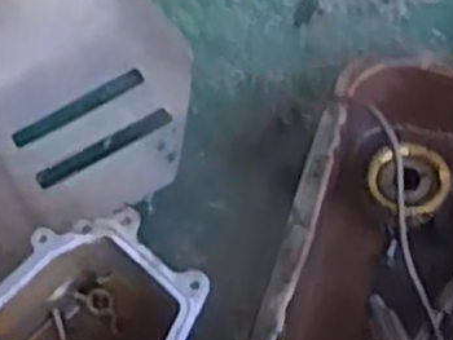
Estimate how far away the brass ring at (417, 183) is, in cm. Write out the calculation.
Opposite edges: (365, 182), (452, 182)
Physical size ~ 8.4 cm
Size in the image = 452 - 365 = 87 px
Focal length ~ 920 px
Distance = focal length * physical size / size in the image = 920 * 8.4 / 87 = 88.8 cm
